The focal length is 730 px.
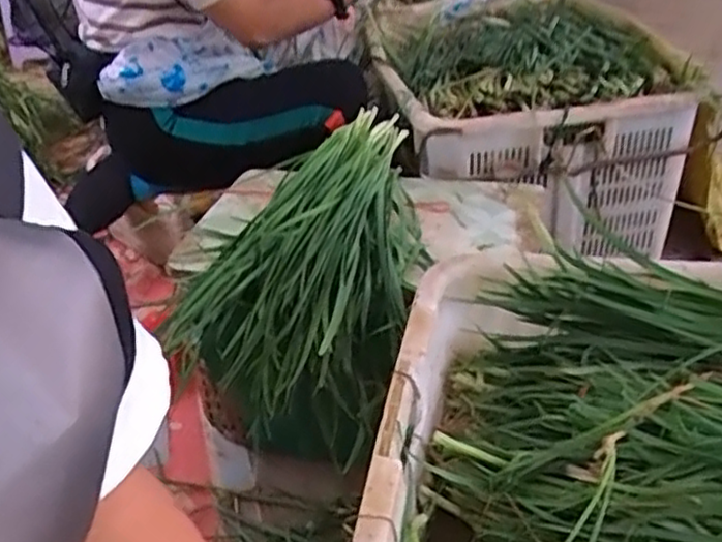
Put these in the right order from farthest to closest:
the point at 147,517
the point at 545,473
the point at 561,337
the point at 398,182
the point at 398,182 > the point at 561,337 > the point at 545,473 > the point at 147,517

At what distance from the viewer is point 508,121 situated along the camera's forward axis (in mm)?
1076

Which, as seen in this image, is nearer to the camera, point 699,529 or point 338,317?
point 699,529

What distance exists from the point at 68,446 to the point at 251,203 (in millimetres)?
890

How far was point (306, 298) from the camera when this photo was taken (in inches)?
32.86

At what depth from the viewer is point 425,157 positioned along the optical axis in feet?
3.598

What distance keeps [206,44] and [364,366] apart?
69.5 cm

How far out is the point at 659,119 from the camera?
104.7cm

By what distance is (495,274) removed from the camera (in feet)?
2.446

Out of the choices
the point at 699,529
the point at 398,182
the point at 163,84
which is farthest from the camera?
the point at 163,84

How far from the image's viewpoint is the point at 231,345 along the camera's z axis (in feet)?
2.762

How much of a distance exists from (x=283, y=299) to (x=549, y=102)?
0.505 m

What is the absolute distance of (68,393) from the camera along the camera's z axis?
203 millimetres

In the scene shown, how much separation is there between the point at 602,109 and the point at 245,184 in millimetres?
541

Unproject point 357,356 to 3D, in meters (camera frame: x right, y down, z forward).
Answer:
(-0.004, 0.098, 0.842)

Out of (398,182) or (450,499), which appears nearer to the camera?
(450,499)

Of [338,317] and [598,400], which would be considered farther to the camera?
[338,317]

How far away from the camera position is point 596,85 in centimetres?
108.6

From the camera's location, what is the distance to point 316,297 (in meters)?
0.831

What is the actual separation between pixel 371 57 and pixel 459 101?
13.96 inches

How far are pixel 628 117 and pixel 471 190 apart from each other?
0.864 feet

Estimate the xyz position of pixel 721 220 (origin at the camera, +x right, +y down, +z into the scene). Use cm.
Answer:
(71.0, -9.9, 144.7)

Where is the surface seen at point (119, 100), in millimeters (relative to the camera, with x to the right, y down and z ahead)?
(-412, -290, 1252)
